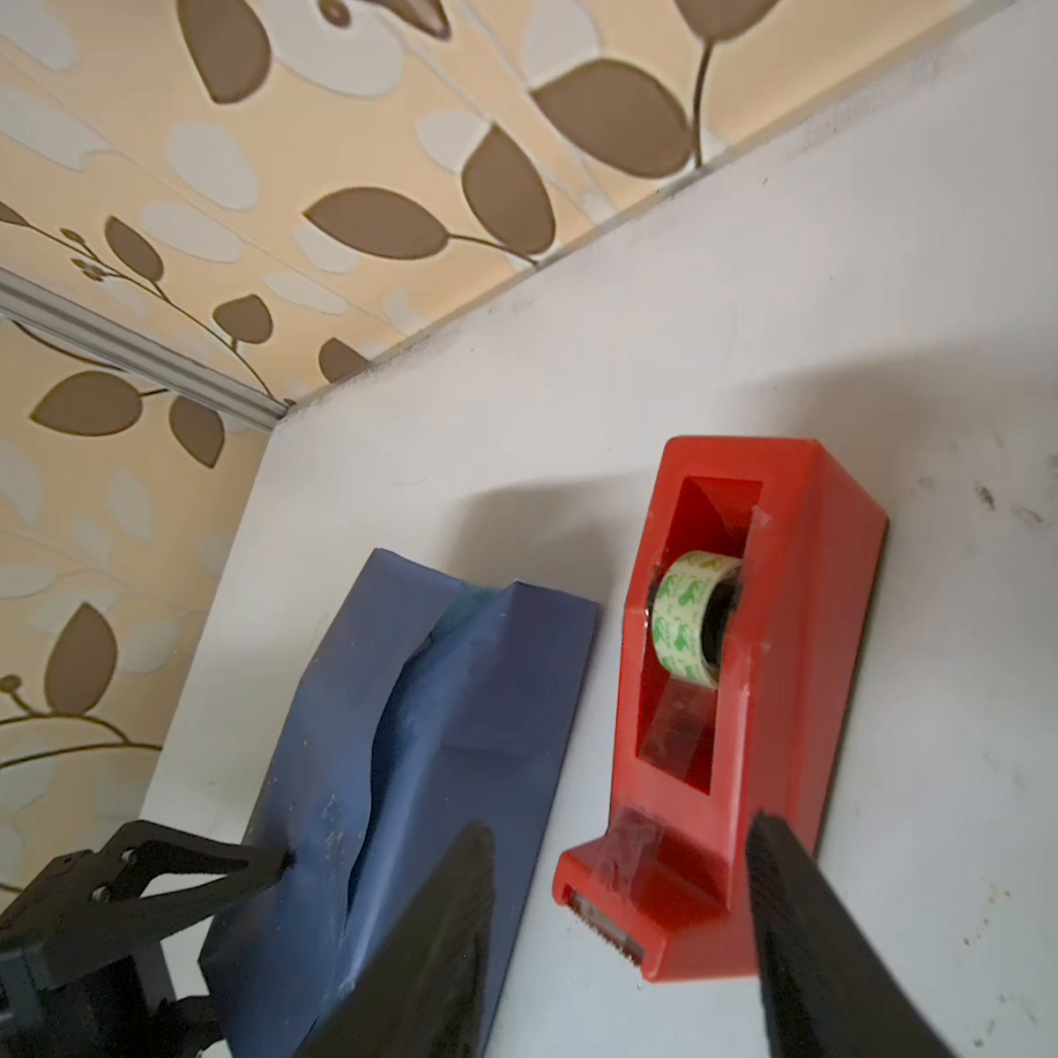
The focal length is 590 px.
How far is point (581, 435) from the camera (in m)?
0.35
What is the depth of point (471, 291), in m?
0.51
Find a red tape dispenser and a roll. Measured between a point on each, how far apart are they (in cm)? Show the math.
Red tape dispenser: pixel (762, 538), depth ≈ 17.4 cm
Roll: pixel (691, 607), depth ≈ 17.2 cm
Gap in the image plane ≈ 2.8 cm
Depth gap = 17.4 − 17.2 = 0.2 cm
Total distance = √(gap in the image plane² + depth gap²) = √(2.8² + 0.2²) = 2.8 cm
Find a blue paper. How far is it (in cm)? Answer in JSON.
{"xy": [427, 725], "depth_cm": 23.2}
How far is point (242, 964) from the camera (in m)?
0.27
